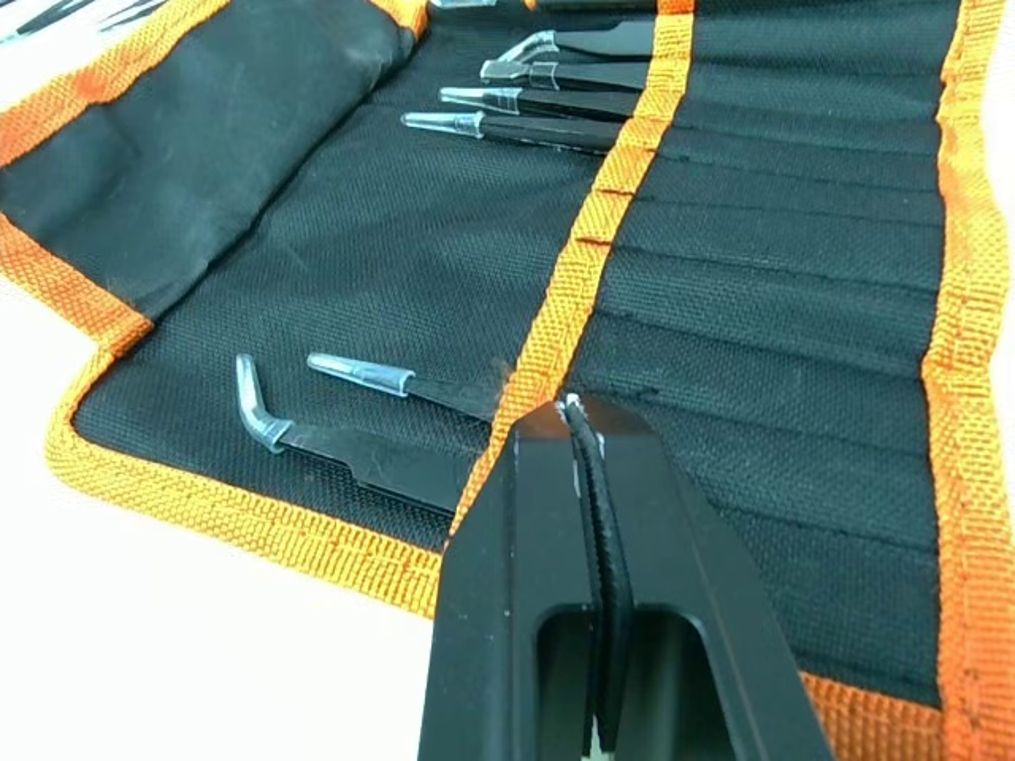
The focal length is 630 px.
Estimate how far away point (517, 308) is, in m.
0.119
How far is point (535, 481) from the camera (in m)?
0.072
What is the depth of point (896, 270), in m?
0.108
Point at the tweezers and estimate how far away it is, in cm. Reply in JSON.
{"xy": [547, 75], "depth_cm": 16.0}
